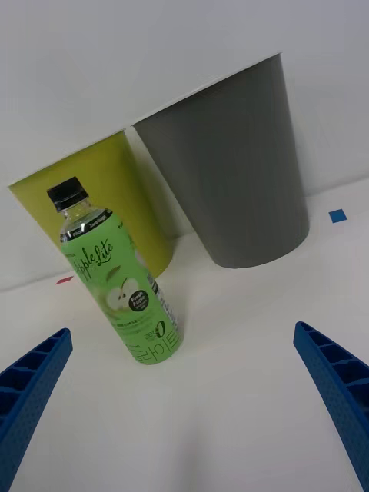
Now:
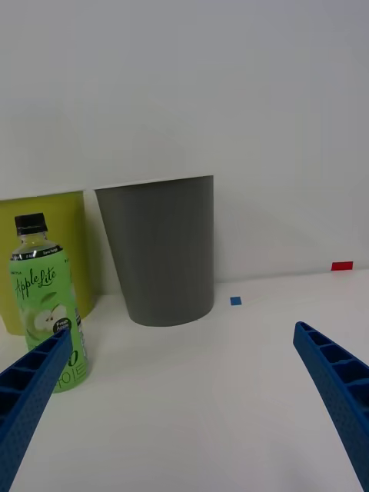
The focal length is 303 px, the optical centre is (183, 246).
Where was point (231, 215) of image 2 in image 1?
[312, 104]
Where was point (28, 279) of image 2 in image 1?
[84, 260]
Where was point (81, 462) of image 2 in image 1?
[194, 451]
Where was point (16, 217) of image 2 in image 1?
[49, 191]
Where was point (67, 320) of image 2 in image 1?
[141, 293]
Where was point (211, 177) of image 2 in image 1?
[276, 57]
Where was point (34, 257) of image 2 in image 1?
[83, 232]
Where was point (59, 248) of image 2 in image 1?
[108, 214]
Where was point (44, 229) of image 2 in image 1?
[85, 195]
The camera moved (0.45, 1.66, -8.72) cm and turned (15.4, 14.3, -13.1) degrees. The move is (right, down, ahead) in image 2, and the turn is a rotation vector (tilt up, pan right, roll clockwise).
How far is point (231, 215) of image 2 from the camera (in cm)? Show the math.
Match in image 1: (312, 104)
Lens distortion: small
Without the rotation = (312, 104) rotated by (-15.4, -14.3, 13.1) degrees = (240, 220)
Parallax in x = 240 - 231 = 9 px, too small to triangulate
Depth by eye ≈ 62.7 cm
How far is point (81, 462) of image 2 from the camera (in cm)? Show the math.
Match in image 1: (194, 451)
Lens distortion: small
Without the rotation = (194, 451) rotated by (-15.4, -14.3, 13.1) degrees = (35, 602)
Parallax in y = 602 - 462 = 140 px
Pixels from centre = 602 - 246 = 356 px
Depth = (focal length * move down - pixels from centre * move ahead) / parallax = (303 * 1.66 - 356 * (-8.72)) / 140 = (502.98 - (-3104.32)) / 140 = 3607.3 / 140 = 25.8 cm
